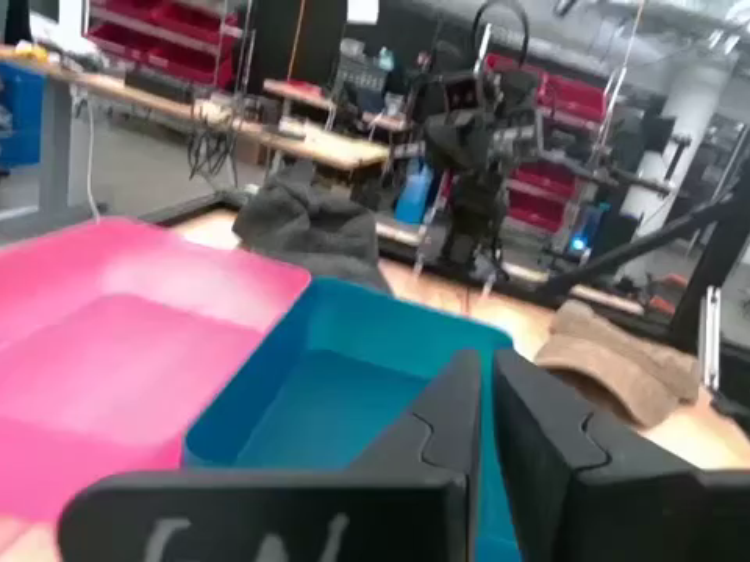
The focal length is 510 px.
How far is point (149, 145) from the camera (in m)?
4.111
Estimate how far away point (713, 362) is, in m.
0.688
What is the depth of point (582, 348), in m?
0.557
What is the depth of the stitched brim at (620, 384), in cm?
55.0
